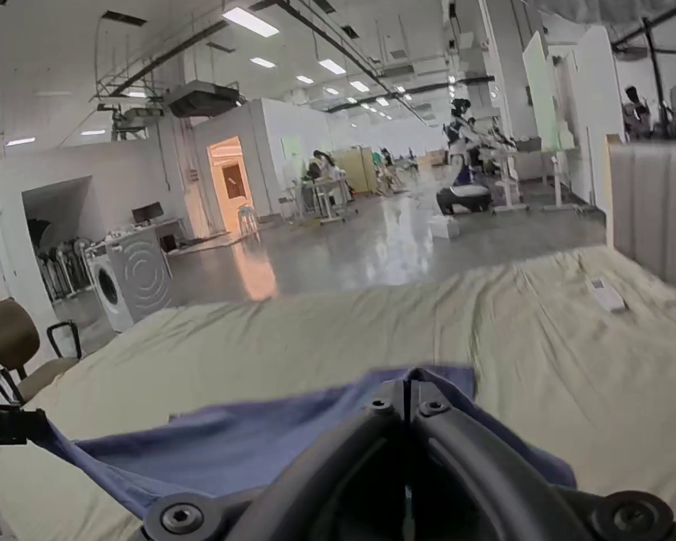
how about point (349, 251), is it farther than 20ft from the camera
No.
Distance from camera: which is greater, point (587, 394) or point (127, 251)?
Point (127, 251).
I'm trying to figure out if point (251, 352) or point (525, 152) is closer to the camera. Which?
Point (251, 352).
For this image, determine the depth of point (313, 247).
14ft.
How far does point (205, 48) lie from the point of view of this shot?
20ft.
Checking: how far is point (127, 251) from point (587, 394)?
10ft.
